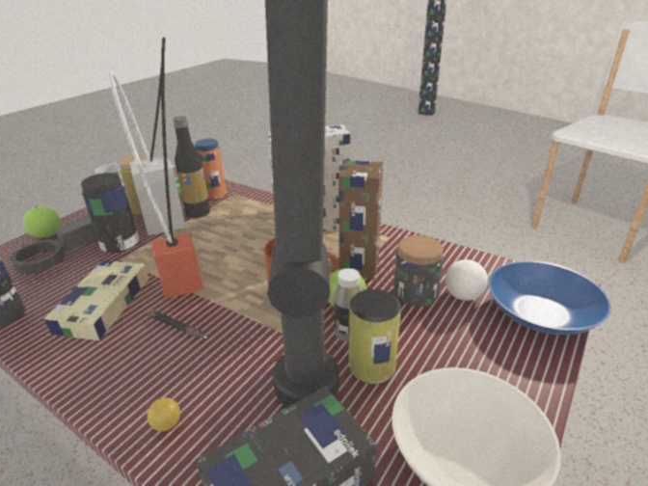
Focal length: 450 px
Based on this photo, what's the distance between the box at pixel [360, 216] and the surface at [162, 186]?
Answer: about 450 mm
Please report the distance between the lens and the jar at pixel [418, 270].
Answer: about 721 mm
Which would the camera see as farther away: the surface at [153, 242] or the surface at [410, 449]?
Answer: the surface at [153, 242]
